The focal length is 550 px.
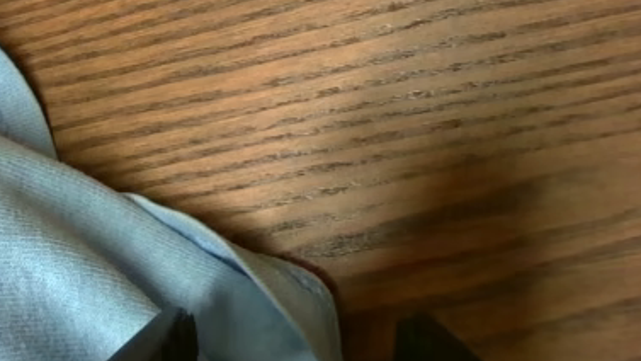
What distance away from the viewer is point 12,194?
10.3cm

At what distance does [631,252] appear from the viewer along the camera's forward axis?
0.11m

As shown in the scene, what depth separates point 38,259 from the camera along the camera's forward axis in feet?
0.33

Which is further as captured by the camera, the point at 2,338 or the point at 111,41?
the point at 111,41

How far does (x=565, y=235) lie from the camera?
0.11 meters

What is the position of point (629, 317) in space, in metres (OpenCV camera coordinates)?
(0.059, 0.026, 0.111)

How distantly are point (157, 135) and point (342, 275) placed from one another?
0.167 feet

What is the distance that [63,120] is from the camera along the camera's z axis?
12.5 centimetres

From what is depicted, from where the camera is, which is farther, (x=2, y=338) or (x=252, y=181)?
(x=252, y=181)

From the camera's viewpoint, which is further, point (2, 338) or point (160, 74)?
point (160, 74)

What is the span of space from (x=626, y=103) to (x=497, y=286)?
44mm

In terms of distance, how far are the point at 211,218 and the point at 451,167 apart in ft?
0.17

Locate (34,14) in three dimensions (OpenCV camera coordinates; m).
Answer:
(-0.068, -0.039, 0.125)

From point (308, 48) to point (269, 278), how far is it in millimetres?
48

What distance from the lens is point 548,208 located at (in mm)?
112

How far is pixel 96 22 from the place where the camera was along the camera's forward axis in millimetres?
124

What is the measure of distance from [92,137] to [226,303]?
1.94 inches

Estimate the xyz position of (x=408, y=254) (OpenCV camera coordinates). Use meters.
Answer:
(0.018, 0.015, 0.116)

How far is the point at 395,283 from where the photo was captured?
0.12 meters

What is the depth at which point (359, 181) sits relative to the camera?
117 mm

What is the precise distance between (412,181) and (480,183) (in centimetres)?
1.3
